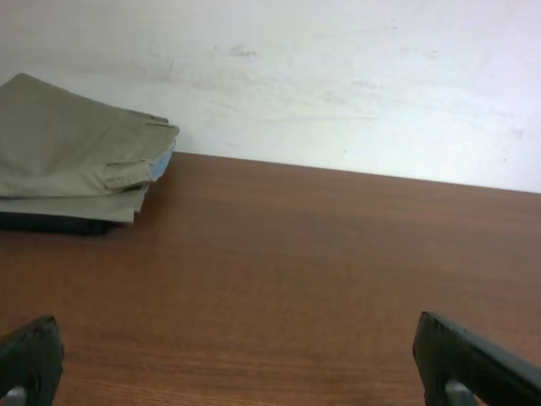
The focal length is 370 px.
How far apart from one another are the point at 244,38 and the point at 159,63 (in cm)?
13.7

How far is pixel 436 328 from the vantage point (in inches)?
3.54

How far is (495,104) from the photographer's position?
590mm

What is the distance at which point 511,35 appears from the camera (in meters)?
0.543

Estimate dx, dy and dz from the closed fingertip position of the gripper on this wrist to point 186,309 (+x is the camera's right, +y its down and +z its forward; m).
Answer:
(-0.067, 0.061, 0.228)

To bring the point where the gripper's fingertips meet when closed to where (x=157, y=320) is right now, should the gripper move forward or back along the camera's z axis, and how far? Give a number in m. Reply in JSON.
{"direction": "forward", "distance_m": 0.212}

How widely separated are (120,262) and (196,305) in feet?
0.323

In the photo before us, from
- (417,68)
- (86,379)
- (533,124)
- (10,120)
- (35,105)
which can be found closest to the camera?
(86,379)

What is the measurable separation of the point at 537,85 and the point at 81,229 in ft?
2.188

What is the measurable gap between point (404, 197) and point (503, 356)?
0.531m

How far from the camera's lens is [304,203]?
20.60 inches

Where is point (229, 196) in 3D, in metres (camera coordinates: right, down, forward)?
(-0.059, -0.009, 0.511)

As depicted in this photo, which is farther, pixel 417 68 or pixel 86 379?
pixel 417 68

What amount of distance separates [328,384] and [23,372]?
0.246m

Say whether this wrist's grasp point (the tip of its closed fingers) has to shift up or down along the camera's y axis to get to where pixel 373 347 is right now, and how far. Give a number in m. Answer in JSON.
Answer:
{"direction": "down", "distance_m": 0.089}

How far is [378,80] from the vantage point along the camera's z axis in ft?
1.877

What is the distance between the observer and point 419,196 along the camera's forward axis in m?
0.589

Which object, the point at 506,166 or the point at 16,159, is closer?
the point at 16,159

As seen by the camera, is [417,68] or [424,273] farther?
[417,68]

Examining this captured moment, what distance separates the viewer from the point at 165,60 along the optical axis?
55.4 cm

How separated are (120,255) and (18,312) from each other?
0.346 feet

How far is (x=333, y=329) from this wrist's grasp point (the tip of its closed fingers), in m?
0.254

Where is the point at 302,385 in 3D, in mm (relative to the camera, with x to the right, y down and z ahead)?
(24, 136, 275)

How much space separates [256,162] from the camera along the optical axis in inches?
24.63

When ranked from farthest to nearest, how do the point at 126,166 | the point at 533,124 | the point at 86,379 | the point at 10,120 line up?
the point at 533,124
the point at 10,120
the point at 126,166
the point at 86,379

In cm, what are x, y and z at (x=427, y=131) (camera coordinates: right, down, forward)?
(25.2, -11.6, 61.1)

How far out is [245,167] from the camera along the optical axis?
60.1 cm
